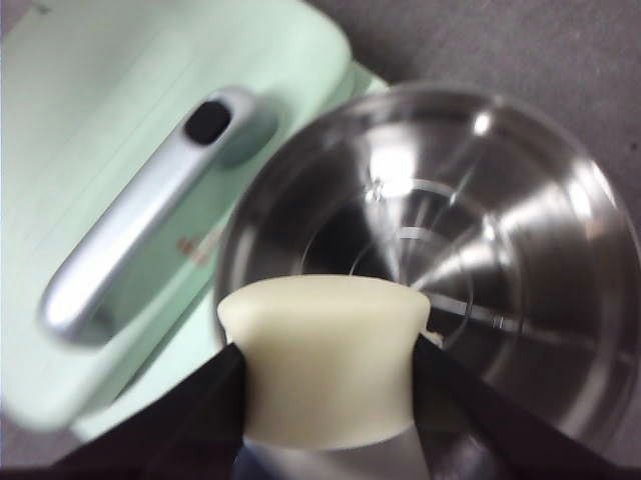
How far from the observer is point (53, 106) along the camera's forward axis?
24.5 cm

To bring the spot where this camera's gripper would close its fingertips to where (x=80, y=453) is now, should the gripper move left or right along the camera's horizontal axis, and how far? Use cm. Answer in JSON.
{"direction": "left", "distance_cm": 3.9}

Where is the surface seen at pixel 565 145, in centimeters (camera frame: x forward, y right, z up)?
(16.4, 8.5, 3.4)

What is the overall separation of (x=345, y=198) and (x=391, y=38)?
0.601ft

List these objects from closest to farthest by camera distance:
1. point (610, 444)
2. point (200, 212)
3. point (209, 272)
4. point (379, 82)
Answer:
1. point (610, 444)
2. point (200, 212)
3. point (209, 272)
4. point (379, 82)

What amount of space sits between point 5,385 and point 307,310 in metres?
0.21

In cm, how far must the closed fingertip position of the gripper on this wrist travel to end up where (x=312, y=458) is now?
6.5

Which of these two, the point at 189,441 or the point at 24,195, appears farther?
the point at 24,195

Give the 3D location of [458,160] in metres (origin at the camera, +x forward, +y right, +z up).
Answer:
(0.192, 0.055, 0.033)

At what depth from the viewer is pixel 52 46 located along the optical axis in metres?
0.25

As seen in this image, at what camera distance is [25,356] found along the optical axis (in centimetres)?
22.6

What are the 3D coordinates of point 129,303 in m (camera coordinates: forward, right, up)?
(0.221, -0.097, -0.032)

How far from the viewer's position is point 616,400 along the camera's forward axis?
0.15 meters

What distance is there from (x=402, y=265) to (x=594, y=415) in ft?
0.31

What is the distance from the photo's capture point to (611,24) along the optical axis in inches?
12.52

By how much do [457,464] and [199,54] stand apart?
0.753ft

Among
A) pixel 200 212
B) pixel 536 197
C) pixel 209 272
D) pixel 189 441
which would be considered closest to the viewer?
pixel 189 441

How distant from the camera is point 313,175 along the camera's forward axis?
0.623 ft

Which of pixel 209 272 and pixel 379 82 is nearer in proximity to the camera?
pixel 209 272

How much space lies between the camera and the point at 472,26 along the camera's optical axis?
32.5cm

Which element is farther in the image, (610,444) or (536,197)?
(536,197)

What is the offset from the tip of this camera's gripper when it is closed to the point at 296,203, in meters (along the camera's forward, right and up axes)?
(0.071, -0.015, 0.045)

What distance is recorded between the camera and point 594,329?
171 millimetres

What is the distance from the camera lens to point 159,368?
0.828 feet

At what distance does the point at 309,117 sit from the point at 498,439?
0.19 metres

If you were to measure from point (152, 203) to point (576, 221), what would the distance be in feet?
0.56

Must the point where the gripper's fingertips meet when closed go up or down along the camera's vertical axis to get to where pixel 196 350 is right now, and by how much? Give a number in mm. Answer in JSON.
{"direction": "down", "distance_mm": 33}
